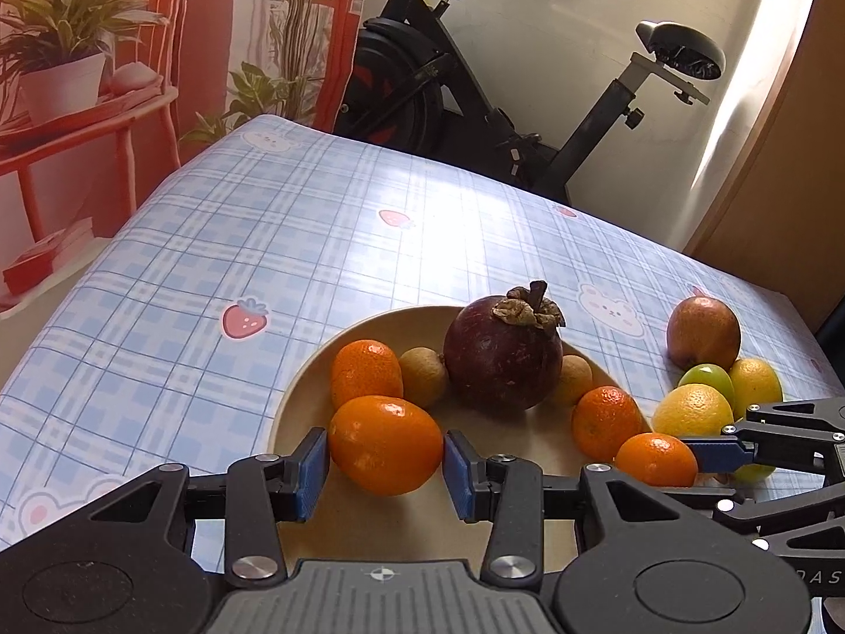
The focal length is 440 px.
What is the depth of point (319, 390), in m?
0.18
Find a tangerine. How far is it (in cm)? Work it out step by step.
Position in the image: (384, 441)
Edges: (345, 403), (425, 482)
Apparent span = √((425 - 345)² + (482 - 403)²) = 112 px
True span ≈ 3.8 cm
Depth = focal length · true span / apparent span = 440 · 3.8 / 112 = 14.9 cm
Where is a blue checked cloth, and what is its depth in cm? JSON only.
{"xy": [312, 233], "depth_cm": 30.4}
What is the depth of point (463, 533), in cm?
17.2
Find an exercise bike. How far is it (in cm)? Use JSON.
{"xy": [407, 55], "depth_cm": 98.1}
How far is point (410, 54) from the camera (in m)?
0.97
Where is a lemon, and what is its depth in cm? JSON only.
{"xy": [692, 409], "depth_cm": 19.8}
